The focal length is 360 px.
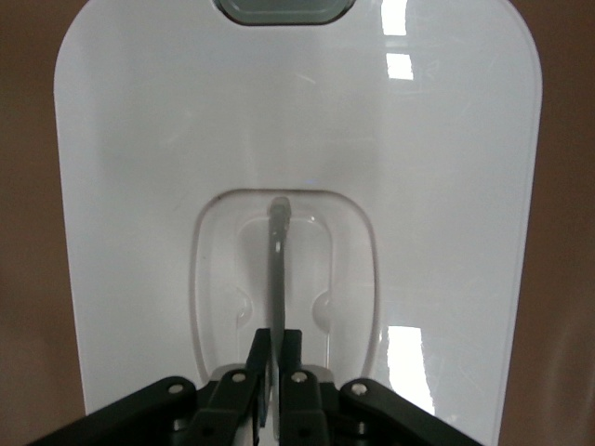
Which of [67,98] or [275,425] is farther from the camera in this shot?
[67,98]

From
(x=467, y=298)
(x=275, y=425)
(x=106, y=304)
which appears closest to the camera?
(x=275, y=425)

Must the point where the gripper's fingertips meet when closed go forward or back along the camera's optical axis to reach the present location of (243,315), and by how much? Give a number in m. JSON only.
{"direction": "forward", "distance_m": 0.023}

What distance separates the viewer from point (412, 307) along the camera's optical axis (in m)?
0.176

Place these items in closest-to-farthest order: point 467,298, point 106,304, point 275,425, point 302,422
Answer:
point 302,422, point 275,425, point 467,298, point 106,304

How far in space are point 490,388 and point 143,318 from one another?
18.4 cm

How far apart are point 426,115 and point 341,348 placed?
12.1cm

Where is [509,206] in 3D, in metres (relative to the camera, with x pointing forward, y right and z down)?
(0.165, 0.096, -0.009)

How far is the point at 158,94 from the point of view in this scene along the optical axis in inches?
6.65

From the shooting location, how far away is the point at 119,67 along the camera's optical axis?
16.8 centimetres

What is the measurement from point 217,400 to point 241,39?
0.474ft

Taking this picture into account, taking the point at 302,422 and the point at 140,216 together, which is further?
the point at 140,216

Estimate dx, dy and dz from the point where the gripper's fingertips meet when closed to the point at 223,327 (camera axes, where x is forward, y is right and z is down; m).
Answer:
(0.026, -0.030, -0.009)

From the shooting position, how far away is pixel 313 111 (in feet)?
0.537

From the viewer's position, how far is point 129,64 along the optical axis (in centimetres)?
16.7

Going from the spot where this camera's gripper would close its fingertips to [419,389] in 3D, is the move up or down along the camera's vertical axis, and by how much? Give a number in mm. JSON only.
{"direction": "down", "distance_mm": 22}

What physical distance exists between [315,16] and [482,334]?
16.7 centimetres

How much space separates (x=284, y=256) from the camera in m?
0.177

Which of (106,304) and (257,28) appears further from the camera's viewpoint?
(106,304)

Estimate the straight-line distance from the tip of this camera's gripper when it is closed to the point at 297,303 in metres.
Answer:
0.031

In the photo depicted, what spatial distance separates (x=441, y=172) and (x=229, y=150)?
9.9 cm

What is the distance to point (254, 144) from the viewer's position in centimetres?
16.9

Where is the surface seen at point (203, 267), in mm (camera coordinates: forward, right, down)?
(184, -50, 21)

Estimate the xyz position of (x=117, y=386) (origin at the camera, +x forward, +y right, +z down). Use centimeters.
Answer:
(20.7, -10.6, 9.2)

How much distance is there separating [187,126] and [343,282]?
0.106 m

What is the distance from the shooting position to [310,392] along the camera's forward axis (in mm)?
111

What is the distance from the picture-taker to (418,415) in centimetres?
9.8
